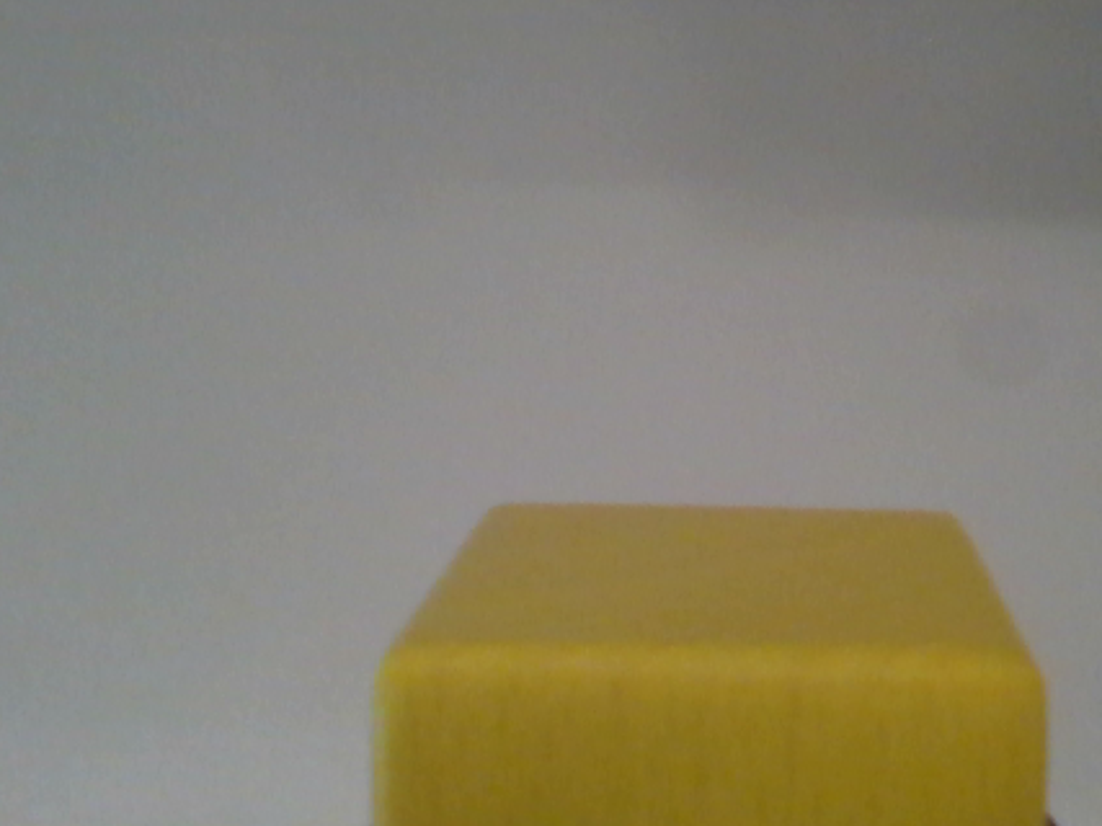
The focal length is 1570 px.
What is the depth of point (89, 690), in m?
0.27
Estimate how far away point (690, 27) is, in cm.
24.7
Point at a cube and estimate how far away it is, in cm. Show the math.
Position in the image: (661, 716)
Endpoints: (375, 717), (1043, 717)
Size in the image = 1043 - 375 = 668 px
Actual size ~ 3.8 cm
Depth = focal length * actual size / size in the image = 1570 * 3.8 / 668 = 8.9 cm
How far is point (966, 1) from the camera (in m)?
0.24
